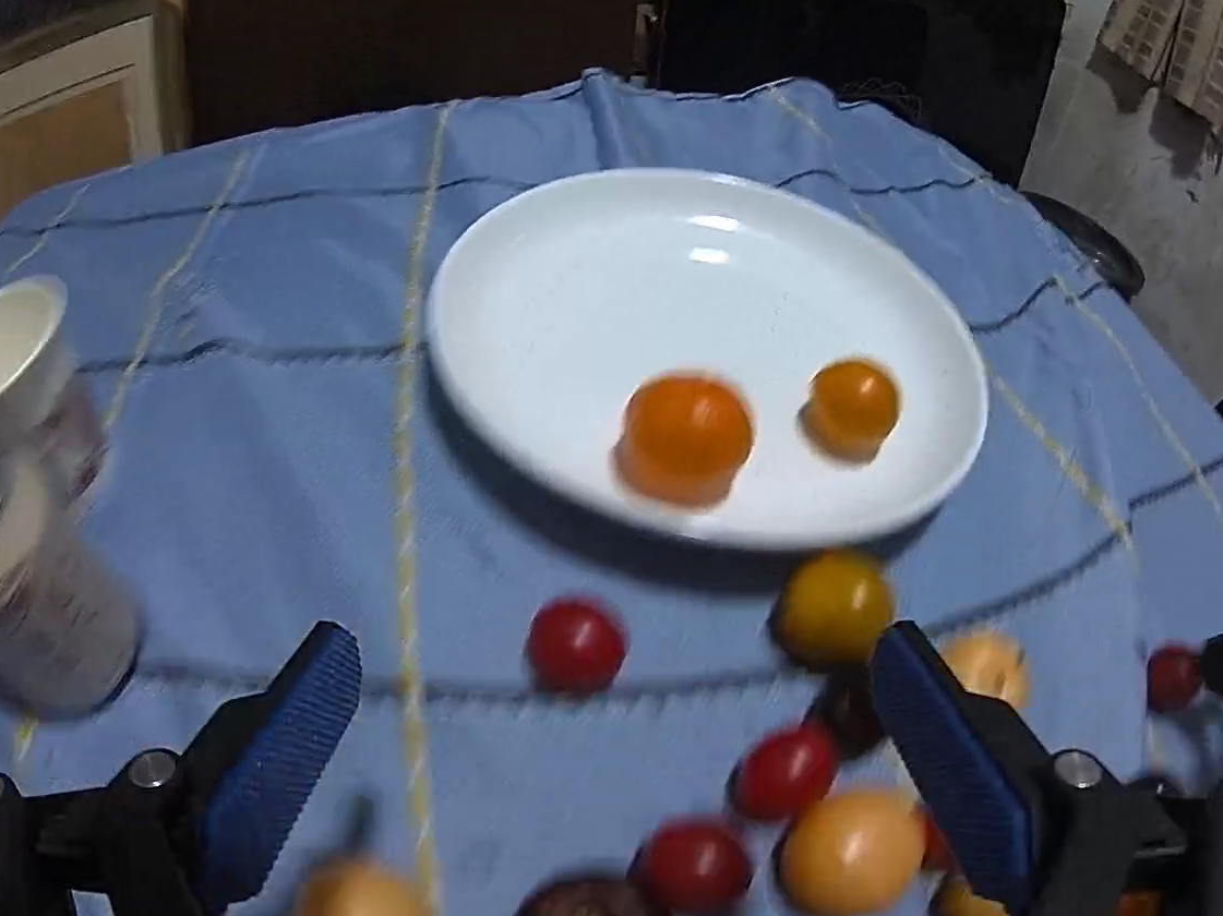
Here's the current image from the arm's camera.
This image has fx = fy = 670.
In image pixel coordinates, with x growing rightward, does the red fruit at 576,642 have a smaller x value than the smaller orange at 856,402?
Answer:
Yes
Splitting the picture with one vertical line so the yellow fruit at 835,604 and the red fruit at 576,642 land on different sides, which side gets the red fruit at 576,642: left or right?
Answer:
Left
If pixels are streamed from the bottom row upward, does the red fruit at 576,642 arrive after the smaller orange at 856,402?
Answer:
No
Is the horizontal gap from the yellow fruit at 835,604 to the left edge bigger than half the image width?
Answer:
Yes
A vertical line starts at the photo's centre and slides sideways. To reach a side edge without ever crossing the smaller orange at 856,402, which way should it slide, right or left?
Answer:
Left
